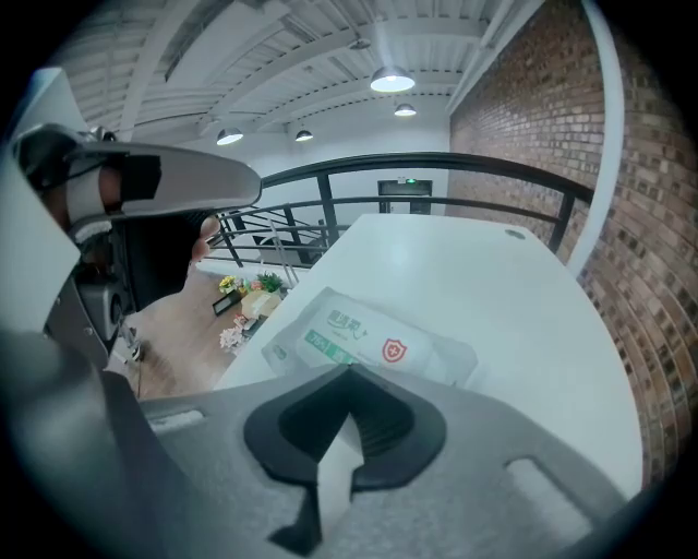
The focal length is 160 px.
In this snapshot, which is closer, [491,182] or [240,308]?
[240,308]

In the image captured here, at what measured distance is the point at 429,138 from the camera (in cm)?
404.8

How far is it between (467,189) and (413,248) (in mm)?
3833

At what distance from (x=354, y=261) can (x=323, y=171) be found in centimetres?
79.6

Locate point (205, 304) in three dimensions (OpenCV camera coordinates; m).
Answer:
(-1.751, 0.272, 1.607)

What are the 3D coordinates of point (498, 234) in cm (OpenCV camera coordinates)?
(41.1, -13.1, 35.9)

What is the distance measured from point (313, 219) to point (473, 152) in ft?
18.48

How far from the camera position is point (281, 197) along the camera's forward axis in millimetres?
5508

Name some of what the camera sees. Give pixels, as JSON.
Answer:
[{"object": "wipes pack", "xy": [376, 344]}]

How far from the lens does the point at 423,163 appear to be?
0.64 m

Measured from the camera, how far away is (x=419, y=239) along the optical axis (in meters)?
0.37

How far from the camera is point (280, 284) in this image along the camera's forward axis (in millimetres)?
1498

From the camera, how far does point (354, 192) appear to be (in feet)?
19.61

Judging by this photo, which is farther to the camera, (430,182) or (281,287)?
(430,182)

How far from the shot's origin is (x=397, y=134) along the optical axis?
4.26 meters

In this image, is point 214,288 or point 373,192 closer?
point 214,288

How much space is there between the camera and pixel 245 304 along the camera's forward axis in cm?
127.4

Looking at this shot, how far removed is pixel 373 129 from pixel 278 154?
345.2 centimetres
